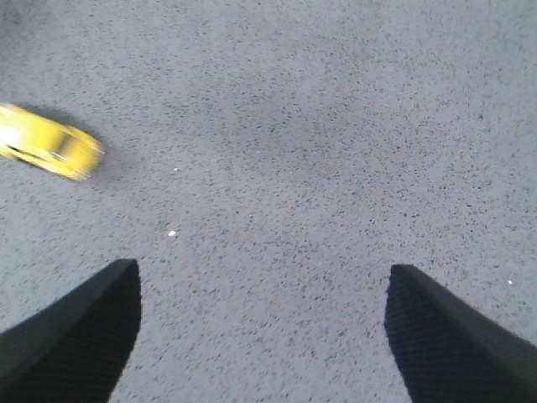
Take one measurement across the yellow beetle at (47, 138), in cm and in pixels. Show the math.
Actual size ≈ 4.3 cm
Edges: (38, 166), (54, 121)
Size in pixels = √((54 − 38)² + (166 − 121)²) = 48 px
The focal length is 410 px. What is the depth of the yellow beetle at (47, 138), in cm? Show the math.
Distance = focal length × actual size / size in pixels = 410 × 4.3 / 48 = 36.7 cm
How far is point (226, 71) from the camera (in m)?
0.43
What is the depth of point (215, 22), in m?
0.44
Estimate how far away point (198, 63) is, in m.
0.43
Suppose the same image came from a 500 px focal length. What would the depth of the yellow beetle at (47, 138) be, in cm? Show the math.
Distance = focal length × actual size / size in pixels = 500 × 4.3 / 48 = 44.8 cm
